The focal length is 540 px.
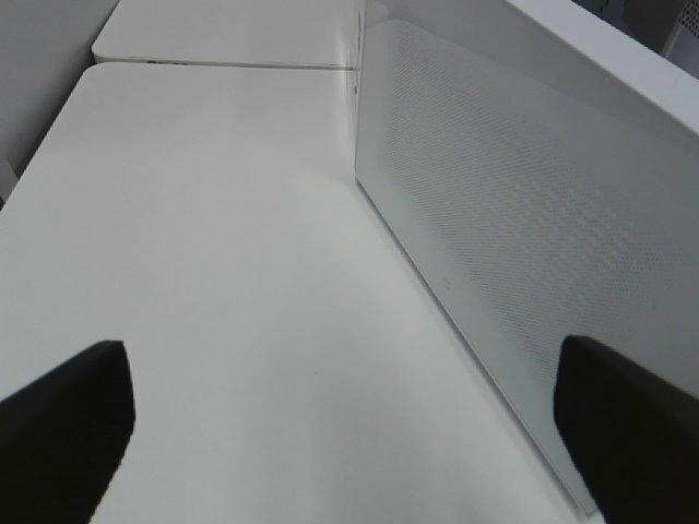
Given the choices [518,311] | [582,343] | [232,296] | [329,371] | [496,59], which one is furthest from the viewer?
[232,296]

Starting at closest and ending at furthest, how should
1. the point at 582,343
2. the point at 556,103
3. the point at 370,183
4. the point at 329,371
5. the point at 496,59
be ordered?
1. the point at 582,343
2. the point at 556,103
3. the point at 496,59
4. the point at 329,371
5. the point at 370,183

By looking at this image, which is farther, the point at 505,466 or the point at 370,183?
the point at 370,183

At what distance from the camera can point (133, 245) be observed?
1.509 feet

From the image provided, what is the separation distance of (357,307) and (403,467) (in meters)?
0.123

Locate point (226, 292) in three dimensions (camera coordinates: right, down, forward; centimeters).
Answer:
(-9.6, 4.3, 42.7)

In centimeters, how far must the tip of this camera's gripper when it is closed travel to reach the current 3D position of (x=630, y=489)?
5.7

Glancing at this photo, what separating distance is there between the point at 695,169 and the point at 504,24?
118 mm

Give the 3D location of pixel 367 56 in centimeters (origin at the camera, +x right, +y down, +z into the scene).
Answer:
(1.5, -13.9, 41.3)

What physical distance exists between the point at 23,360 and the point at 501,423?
33.4cm

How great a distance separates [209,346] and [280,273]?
8.2cm

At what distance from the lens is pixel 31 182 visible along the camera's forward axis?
512 mm

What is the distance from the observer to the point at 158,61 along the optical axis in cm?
65.8

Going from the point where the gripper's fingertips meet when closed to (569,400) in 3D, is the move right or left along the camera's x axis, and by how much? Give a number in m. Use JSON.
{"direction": "right", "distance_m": 0.047}

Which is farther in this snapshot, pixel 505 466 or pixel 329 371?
pixel 329 371

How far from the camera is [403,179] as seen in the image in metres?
0.420

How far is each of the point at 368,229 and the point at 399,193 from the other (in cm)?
5.0

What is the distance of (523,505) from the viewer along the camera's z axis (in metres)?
0.322

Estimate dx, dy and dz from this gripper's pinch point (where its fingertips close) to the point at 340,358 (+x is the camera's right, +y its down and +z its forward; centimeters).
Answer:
(-0.5, 5.5, 26.6)

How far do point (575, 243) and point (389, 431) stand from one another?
0.172 m

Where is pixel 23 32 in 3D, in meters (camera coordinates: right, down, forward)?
(-0.325, -0.207, 0.546)

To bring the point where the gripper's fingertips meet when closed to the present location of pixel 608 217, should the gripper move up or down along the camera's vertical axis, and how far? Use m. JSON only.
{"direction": "up", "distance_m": 0.041}

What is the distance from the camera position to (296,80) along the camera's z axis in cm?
63.2

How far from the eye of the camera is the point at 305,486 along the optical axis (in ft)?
1.079

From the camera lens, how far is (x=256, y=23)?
721 mm

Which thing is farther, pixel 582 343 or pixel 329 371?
pixel 329 371

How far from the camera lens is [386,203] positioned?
1.536 ft
